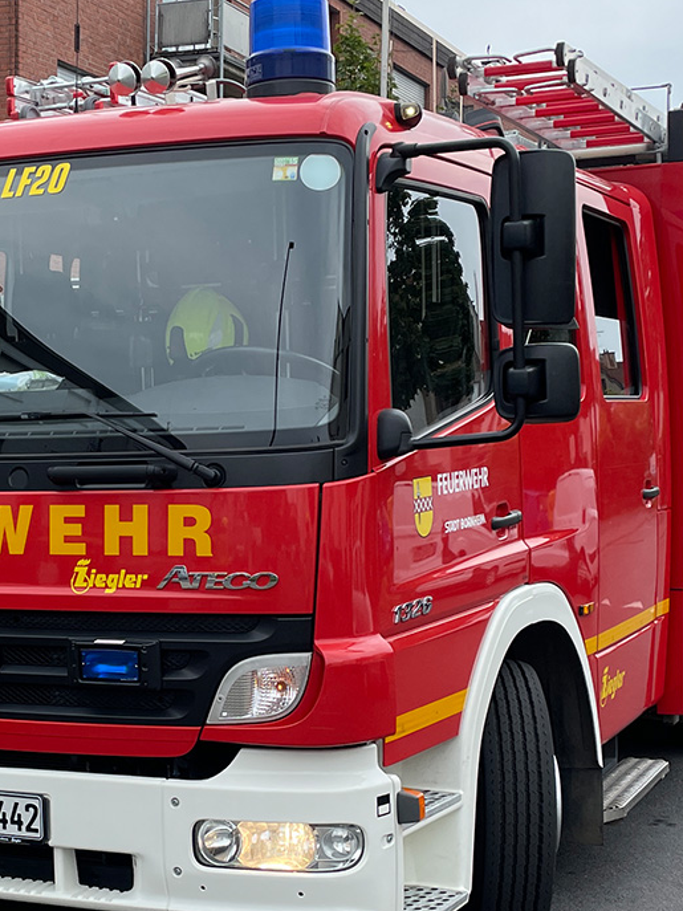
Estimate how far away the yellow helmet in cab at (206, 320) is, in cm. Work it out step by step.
Endpoints: (165, 346), (246, 322)
Physical size ≈ 20.9 cm
Apparent size = sqrt((246 - 165)^2 + (346 - 322)^2) = 84 px
Focal length ≈ 1430 px
Distance = focal length * physical size / apparent size = 1430 * 20.9 / 84 = 355.8 cm
